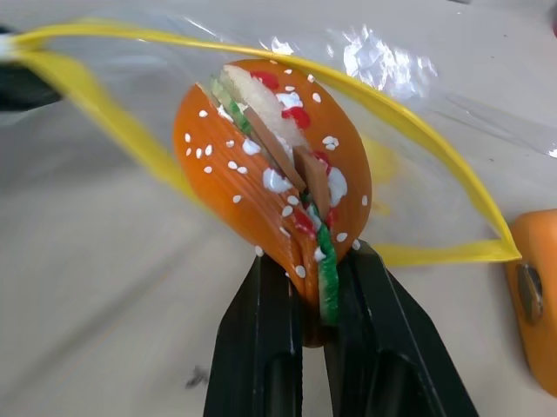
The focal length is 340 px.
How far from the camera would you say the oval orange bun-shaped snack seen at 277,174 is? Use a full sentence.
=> The z-distance from the camera to the oval orange bun-shaped snack seen at 277,174 is 68 millimeters.
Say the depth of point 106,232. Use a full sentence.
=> The camera is separated from point 106,232 by 161 millimeters.
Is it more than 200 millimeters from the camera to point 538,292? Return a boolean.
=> False
